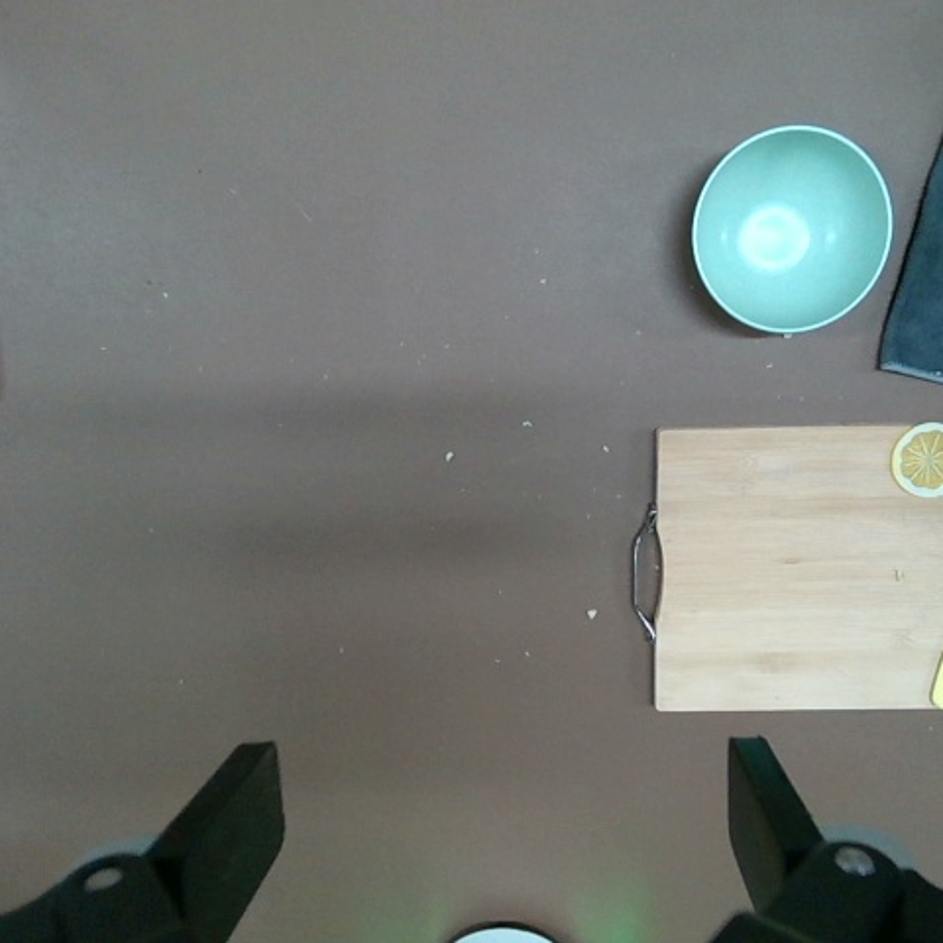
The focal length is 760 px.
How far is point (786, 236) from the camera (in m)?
0.544
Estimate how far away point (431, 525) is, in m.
0.610
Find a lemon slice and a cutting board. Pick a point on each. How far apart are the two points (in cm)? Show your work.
Lemon slice: at (934, 452), depth ≈ 57.3 cm
Cutting board: at (812, 578), depth ≈ 59.9 cm
Difference in the image plane ≈ 13.0 cm
Depth difference = 59.9 − 57.3 = 2.6 cm
Distance = √(difference in the image plane² + depth difference²) = √(13.0² + 2.6²) = 13.3 cm
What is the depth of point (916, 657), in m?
0.612
